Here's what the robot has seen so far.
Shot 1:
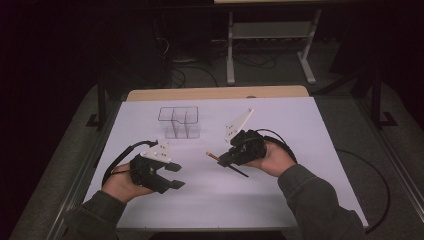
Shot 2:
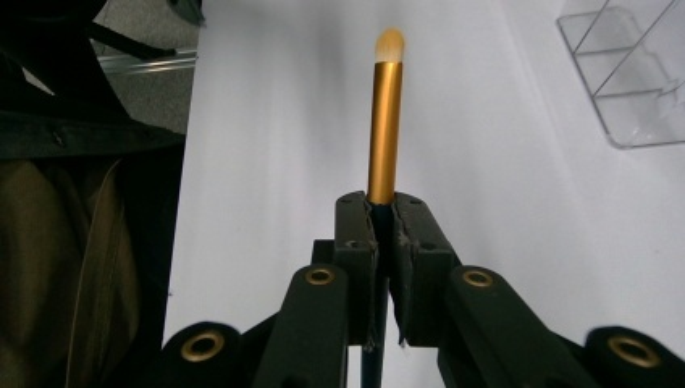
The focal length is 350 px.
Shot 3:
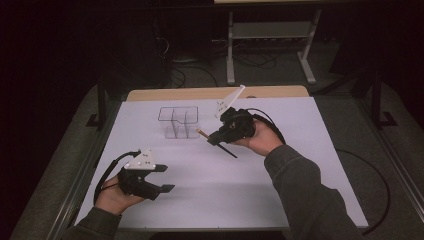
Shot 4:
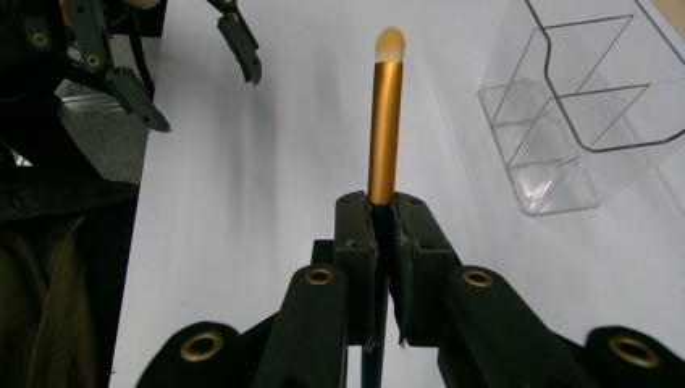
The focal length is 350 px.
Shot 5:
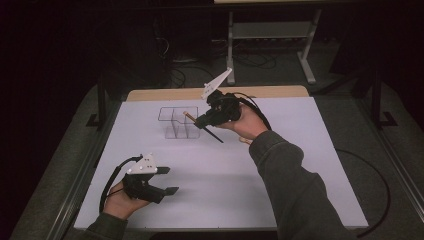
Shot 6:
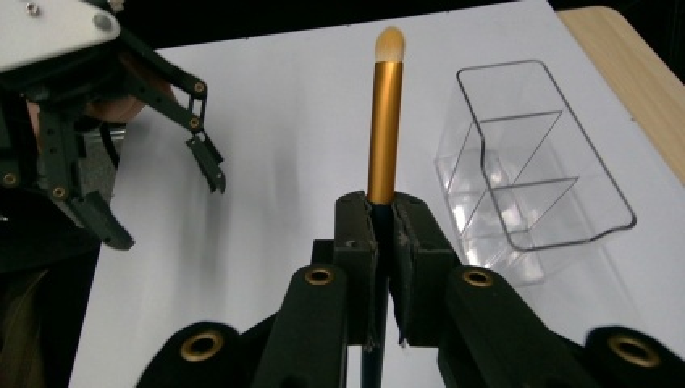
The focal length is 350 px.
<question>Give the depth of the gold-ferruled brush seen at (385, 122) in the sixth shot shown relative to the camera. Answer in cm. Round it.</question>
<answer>9</answer>
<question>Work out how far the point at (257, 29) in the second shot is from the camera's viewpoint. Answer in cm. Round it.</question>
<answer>31</answer>
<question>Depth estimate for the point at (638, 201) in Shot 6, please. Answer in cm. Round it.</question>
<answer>30</answer>
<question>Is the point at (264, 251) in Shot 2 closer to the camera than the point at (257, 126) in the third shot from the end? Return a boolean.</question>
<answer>True</answer>
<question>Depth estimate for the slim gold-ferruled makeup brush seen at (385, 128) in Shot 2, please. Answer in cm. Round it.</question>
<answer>9</answer>
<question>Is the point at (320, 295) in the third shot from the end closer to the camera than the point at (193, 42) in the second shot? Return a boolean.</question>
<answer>True</answer>
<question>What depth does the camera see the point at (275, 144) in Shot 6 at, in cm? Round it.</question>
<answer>35</answer>
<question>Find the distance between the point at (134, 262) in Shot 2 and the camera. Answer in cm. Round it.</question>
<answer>34</answer>
